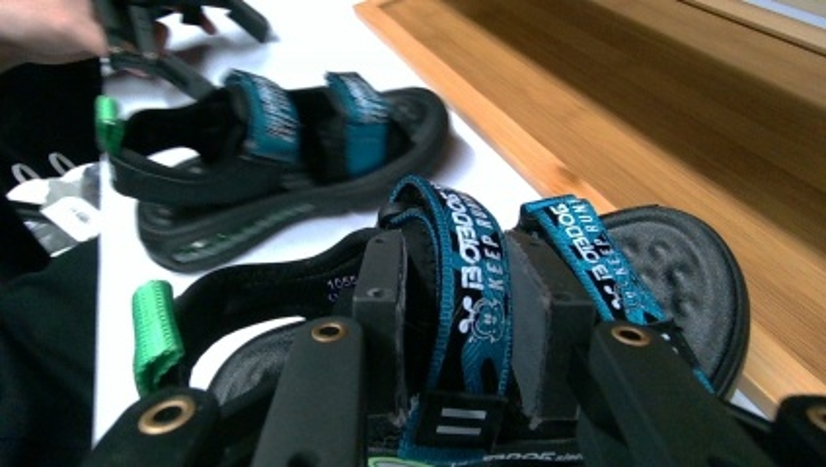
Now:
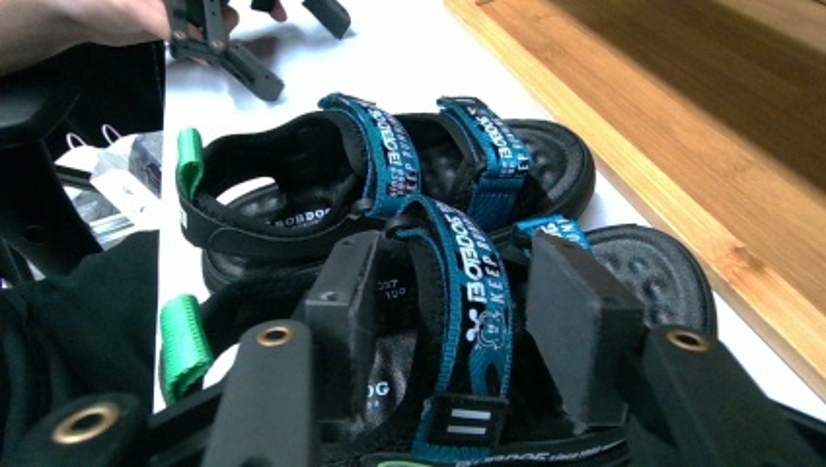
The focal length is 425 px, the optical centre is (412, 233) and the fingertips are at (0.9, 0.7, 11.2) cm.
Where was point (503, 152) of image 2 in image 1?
[363, 103]
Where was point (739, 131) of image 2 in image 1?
[575, 87]
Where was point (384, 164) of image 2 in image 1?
[260, 112]
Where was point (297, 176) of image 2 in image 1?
[216, 146]
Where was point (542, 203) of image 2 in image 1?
[409, 146]
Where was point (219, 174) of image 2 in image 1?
[143, 138]
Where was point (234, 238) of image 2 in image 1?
[155, 184]
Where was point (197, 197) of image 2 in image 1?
[122, 152]
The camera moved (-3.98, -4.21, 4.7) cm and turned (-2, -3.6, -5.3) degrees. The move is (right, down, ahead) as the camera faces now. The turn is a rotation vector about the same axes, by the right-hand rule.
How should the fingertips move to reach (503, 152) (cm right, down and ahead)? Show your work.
Match in image 1: (363, 103)
Lens distortion: small
Without the rotation = (363, 103) rotated by (2, 3.6, 5.3) degrees = (402, 84)
Parallax in x = 402 − 503 = -101 px
Pixels from centre = 402 − 412 = -10 px
Depth = (focal length × move right − pixels from centre × move ahead) ÷ parallax = (425 × (-3.98) − (-10) × 4.7) ÷ (-101) = (-1691.5 − (-47)) ÷ (-101) = -1644.5 ÷ (-101) = 16.3 cm
Right of the camera = (x − centre x) × depth ÷ focal length = (503 − 412) × 16.3 ÷ 425 = 3.5 cm
Down from the camera = (y − centre y) × depth ÷ focal length = (152 − 233) × 16.3 ÷ 425 = -3.1 cm
Offset = (right, down, depth) − fingertips = (3.5, -3.1, 16.3) − (0.9, 0.7, 11.2) = (2.6, -3.8, 5.1) cm
If I closed now, would that point be between the fingertips? no
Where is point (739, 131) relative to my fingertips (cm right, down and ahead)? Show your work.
Match in image 1: (575, 87)
Lens distortion: small
Without the rotation = (575, 87) rotated by (2, 3.6, 5.3) degrees = (623, 84)
Parallax in x = 623 − 739 = -116 px
Pixels from centre = 623 − 412 = 211 px
Depth = (focal length × move right − pixels from centre × move ahead) ÷ parallax = (425 × (-3.98) − 211 × 4.7) ÷ (-116) = (-1691.5 − 991.7) ÷ (-116) = -2683.2 ÷ (-116) = 23.1 cm
Right of the camera ≈ 18.0 cm
Down from the camera ≈ -5.6 cm
Offset = (right, down, depth) − fingertips = (18.0, -5.6, 23.1) − (0.9, 0.7, 11.2) = (17.1, -6.3, 11.9) cm
If I closed now, would that point be between the fingertips? no
